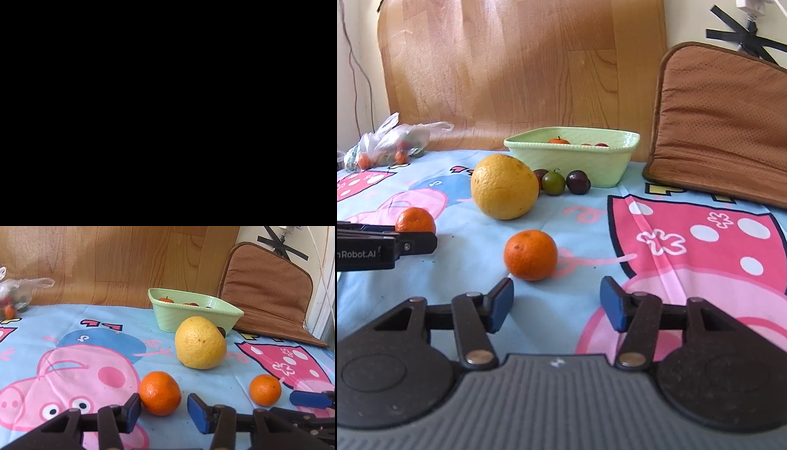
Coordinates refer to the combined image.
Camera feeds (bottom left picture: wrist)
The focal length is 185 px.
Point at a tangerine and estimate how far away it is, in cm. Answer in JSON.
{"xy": [159, 393], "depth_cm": 13.8}
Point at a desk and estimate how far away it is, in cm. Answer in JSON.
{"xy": [38, 332], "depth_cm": 24.7}
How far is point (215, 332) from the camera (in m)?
0.204
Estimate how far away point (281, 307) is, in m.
0.503
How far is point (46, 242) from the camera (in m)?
0.336
